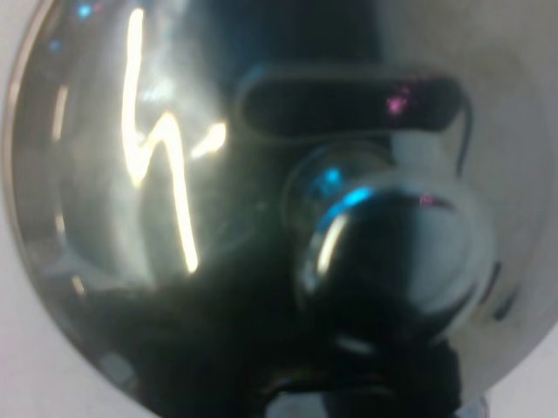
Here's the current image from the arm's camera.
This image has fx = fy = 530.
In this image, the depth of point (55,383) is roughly 29 cm.
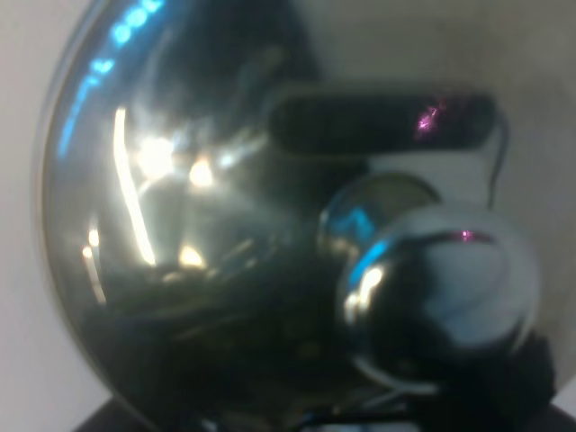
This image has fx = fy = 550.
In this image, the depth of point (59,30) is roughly 15 cm.
